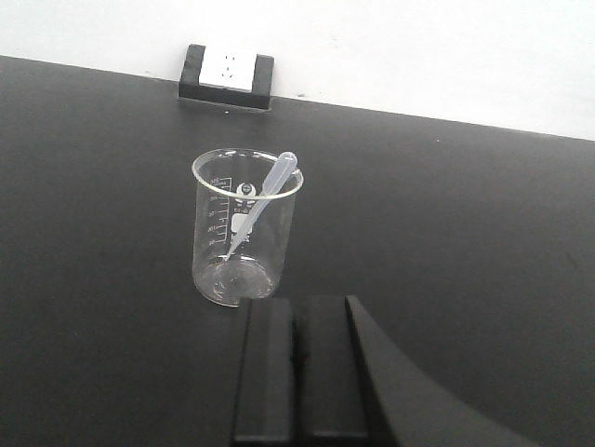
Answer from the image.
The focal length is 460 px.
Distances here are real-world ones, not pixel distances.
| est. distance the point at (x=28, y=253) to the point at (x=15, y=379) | 12.0 cm. |
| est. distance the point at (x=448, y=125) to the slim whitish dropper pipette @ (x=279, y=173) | 60.3 cm. |
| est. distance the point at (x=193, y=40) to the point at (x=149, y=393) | 65.8 cm. |
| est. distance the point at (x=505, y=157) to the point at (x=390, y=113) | 21.8 cm. |
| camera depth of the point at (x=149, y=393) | 25.7 cm. |
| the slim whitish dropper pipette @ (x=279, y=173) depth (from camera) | 31.4 cm. |
